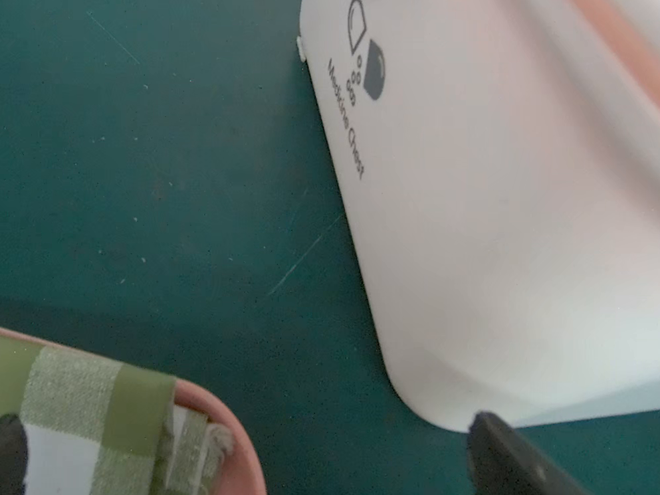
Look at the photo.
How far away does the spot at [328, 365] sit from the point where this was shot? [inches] 6.5 in.
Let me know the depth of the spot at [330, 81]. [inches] 7.4 in.
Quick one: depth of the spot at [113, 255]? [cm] 16.8 cm.
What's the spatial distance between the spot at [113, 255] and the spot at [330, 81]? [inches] 4.5 in.
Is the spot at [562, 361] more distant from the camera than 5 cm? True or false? True.
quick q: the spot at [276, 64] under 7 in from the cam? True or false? False.
